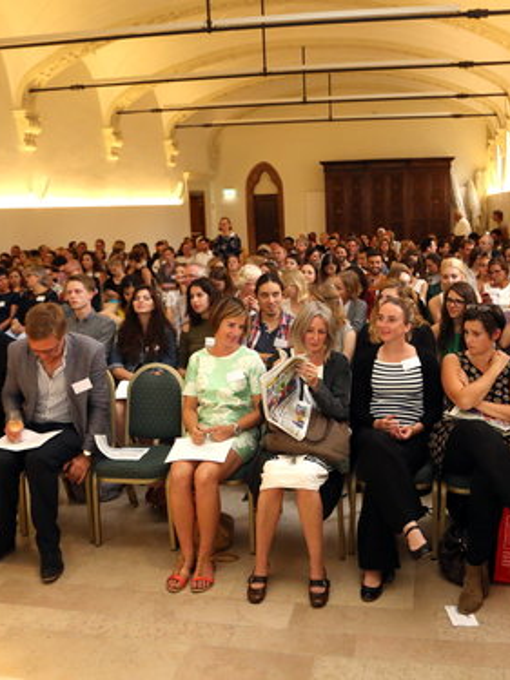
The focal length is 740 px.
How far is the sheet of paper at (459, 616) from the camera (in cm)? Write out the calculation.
Edge pixels: (444, 609), (479, 625)
Actual size: about 17.6 cm
Apparent size = sqrt((479 - 444)^2 + (625 - 609)^2) = 38 px
Depth = focal length * actual size / apparent size = 740 * 17.6 / 38 = 342.7 cm
